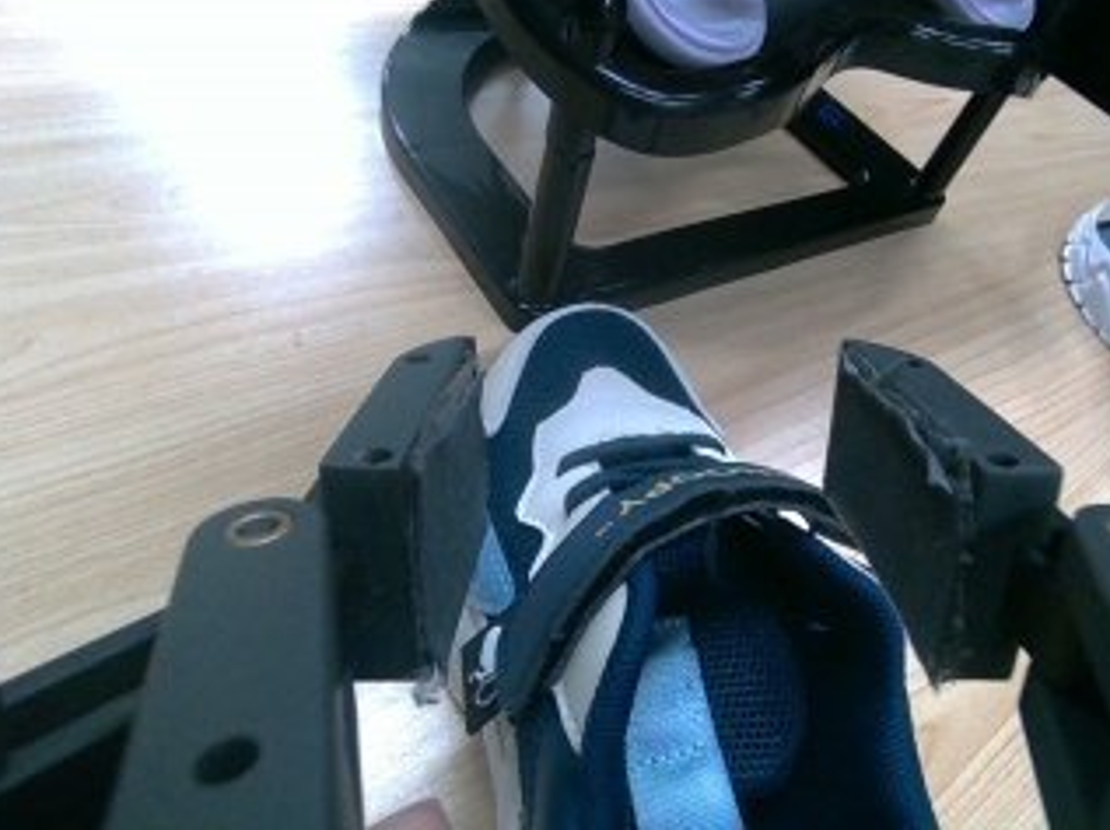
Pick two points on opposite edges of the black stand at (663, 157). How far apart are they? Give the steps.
True size ≈ 28.2 cm
Endpoints: (393, 157), (964, 157)
Apparent size = 964 - 393 = 571 px
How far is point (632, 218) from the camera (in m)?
0.35
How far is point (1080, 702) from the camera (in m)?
0.07
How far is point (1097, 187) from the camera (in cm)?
49.5
